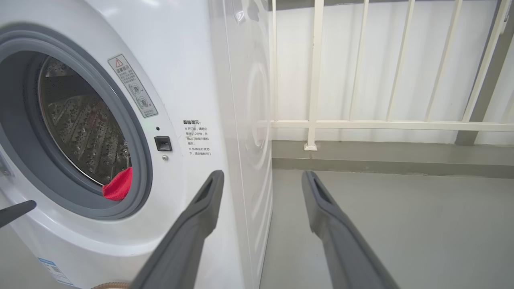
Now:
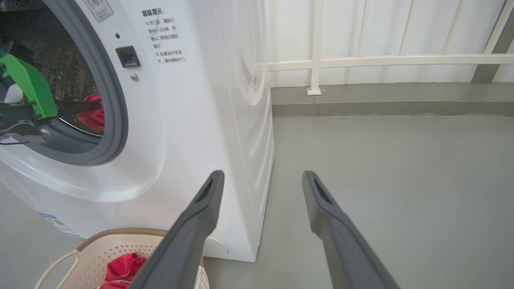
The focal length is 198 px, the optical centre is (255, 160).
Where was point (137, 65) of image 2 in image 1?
[170, 150]
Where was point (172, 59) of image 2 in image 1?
[201, 153]
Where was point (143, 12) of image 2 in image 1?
[184, 121]
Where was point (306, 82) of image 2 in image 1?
[303, 138]
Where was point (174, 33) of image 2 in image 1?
[205, 137]
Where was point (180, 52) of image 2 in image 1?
[208, 149]
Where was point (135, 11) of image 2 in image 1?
[177, 119]
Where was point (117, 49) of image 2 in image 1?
[155, 138]
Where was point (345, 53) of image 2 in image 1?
[338, 115]
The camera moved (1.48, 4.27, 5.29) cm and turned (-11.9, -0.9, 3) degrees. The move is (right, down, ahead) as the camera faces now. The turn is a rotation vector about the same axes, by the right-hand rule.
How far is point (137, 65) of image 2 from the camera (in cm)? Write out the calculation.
In image 1: (170, 150)
Lens distortion: small
Without the rotation = (170, 150) rotated by (11.9, 0.9, -3) degrees = (170, 113)
Shift in y = 113 - 65 = 48 px
Pixels from centre = 113 - 160 = -47 px
Depth = (focal length * move down - pixels from centre * move ahead) / shift = (198 * 4.27 - (-47) * 5.29) / 48 = (845.46 - (-248.63)) / 48 = 1094.09 / 48 = 22.8 cm
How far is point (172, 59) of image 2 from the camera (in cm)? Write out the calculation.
In image 1: (201, 153)
Lens distortion: small
Without the rotation = (201, 153) rotated by (11.9, 0.9, -3) degrees = (201, 114)
Shift in y = 114 - 59 = 55 px
Pixels from centre = 114 - 160 = -46 px
Depth = (focal length * move down - pixels from centre * move ahead) / shift = (198 * 4.27 - (-46) * 5.29) / 55 = (845.46 - (-243.34)) / 55 = 1088.8 / 55 = 19.8 cm
